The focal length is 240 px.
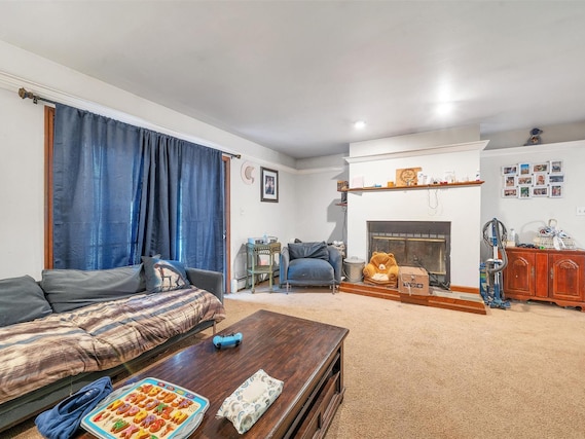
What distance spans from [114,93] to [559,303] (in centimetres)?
580

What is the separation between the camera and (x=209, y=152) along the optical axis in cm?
343

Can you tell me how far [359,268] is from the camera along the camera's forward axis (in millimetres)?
3944

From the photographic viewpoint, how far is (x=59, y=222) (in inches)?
84.6

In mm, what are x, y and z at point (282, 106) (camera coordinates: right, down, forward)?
(-110, -1368, 2907)

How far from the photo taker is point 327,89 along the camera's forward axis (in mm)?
2497

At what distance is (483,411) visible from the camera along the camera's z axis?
1409 mm

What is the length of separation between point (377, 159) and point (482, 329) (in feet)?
9.08

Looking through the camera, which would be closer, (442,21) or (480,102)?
(442,21)

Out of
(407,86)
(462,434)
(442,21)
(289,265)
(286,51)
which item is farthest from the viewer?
(289,265)

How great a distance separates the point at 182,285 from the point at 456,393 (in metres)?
2.46

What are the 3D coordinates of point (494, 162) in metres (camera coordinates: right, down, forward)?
(3.21, -0.90, 3.63)

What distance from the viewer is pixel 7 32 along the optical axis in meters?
1.83

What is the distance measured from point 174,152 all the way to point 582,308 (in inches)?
215

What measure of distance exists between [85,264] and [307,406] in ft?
7.52

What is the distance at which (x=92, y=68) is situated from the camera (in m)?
2.22

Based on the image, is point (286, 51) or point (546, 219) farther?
point (546, 219)

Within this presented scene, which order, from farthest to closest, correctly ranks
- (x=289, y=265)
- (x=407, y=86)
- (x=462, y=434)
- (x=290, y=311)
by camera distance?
(x=289, y=265)
(x=290, y=311)
(x=407, y=86)
(x=462, y=434)

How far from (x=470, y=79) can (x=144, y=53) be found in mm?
2913

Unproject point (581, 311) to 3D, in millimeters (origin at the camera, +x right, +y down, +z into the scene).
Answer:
(3660, 1156, 2828)

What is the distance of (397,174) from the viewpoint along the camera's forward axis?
3887mm

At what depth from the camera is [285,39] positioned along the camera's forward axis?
1782 millimetres

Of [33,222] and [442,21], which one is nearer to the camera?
[442,21]
